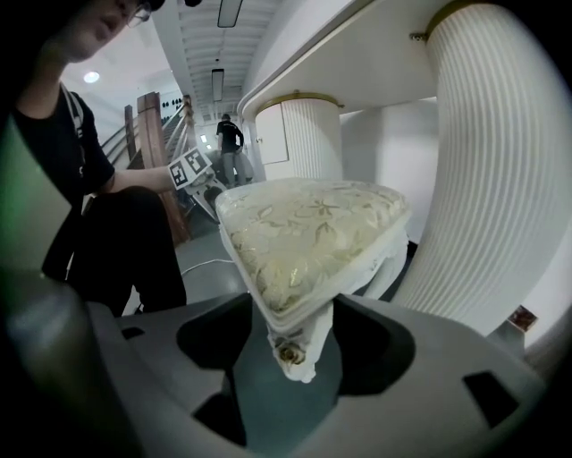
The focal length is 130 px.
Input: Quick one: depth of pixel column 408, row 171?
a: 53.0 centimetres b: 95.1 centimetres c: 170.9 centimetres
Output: a
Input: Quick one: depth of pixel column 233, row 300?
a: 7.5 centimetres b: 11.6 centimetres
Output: a
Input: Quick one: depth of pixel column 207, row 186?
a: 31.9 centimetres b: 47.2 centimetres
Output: a
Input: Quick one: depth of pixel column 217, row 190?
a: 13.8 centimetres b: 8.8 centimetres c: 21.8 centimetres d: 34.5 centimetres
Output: d
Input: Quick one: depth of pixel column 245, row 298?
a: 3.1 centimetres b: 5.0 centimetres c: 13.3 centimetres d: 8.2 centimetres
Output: d
